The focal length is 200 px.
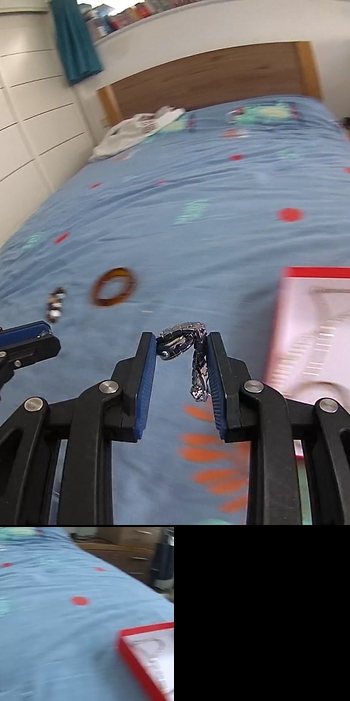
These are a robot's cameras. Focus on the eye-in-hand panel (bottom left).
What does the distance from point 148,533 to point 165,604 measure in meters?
1.415

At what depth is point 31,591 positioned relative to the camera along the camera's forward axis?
21.02 inches

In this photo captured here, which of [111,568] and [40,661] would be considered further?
[111,568]

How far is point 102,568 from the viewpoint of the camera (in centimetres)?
80.6

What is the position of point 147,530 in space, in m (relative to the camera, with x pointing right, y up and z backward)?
(0.542, 0.807, -1.708)

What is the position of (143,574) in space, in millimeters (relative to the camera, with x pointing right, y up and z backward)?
(558, 414, -1953)

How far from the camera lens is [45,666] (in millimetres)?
303

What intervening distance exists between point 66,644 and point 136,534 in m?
1.617

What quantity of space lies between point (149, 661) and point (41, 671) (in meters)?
0.191

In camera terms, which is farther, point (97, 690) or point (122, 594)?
point (122, 594)

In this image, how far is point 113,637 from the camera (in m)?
0.393

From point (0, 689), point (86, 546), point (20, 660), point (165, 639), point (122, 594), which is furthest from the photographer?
point (86, 546)

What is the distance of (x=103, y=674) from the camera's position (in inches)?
12.10

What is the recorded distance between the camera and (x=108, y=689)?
0.282 metres

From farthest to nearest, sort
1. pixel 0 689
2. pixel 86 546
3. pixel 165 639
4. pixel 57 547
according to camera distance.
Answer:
1. pixel 86 546
2. pixel 57 547
3. pixel 165 639
4. pixel 0 689

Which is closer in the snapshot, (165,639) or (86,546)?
(165,639)

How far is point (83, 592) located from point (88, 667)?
287 mm

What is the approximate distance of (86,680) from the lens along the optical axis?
11.52 inches

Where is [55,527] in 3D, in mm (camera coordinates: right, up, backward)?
(-218, 631, -1338)

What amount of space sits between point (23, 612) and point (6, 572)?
0.982 feet

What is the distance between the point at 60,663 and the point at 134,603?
295 mm

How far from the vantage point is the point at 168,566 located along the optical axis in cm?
168.8

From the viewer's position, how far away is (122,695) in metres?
0.274
